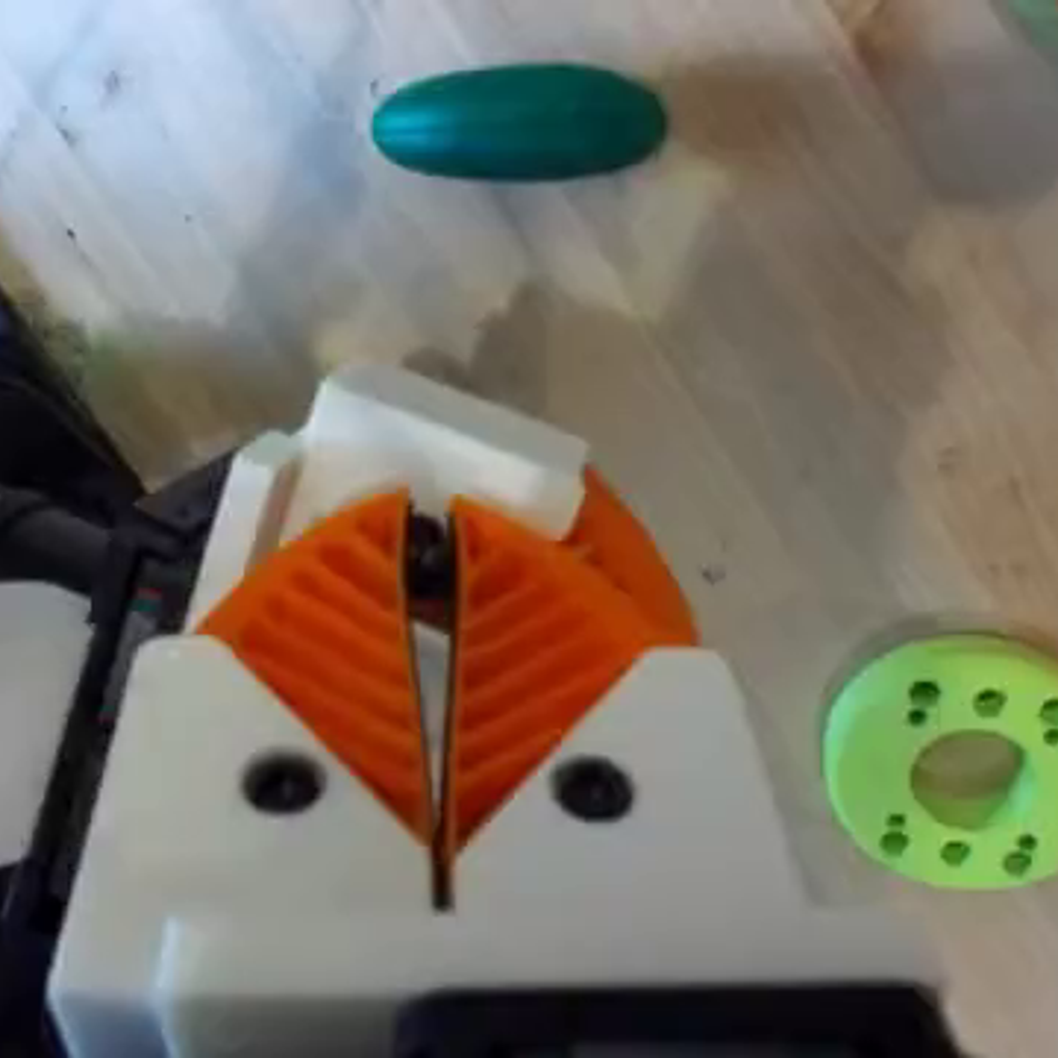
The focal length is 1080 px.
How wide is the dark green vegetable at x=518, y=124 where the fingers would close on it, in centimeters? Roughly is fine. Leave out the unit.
3
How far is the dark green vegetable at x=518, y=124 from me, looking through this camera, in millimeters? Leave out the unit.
318
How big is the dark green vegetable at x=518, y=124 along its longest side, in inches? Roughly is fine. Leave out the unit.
4
